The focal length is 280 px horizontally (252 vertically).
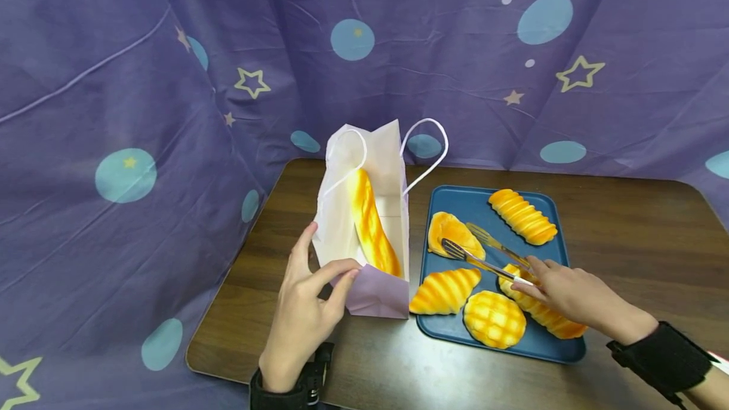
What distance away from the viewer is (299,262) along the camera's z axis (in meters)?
0.32

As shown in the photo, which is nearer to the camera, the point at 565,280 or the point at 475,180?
the point at 565,280

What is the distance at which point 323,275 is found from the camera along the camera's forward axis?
0.984 ft

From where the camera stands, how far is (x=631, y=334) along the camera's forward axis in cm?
32.5

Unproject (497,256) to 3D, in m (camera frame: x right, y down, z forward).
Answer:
(0.263, 0.113, 0.553)

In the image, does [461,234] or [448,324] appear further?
[461,234]

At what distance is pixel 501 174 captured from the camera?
72.7 cm

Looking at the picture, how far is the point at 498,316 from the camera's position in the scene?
465mm

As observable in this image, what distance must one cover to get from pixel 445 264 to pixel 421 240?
0.07m

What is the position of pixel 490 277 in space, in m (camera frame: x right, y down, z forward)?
(0.240, 0.155, 0.535)

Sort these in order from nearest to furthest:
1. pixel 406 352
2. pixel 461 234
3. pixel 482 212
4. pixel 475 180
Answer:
pixel 406 352, pixel 461 234, pixel 482 212, pixel 475 180

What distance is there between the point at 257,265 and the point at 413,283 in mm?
346

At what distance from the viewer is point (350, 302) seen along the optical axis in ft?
1.51

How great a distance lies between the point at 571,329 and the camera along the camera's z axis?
0.44 m

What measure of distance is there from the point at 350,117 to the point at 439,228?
35.0 cm

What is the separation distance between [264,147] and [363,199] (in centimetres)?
32.8

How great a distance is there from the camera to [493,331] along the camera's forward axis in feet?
1.50

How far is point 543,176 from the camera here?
0.71 metres

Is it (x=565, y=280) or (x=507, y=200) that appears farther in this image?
(x=507, y=200)

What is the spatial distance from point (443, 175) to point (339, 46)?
1.396 ft

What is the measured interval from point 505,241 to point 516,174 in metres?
0.24

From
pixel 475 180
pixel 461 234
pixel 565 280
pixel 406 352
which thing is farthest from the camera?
pixel 475 180

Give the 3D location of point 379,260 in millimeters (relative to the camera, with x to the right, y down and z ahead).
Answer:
(31, 126, 568)
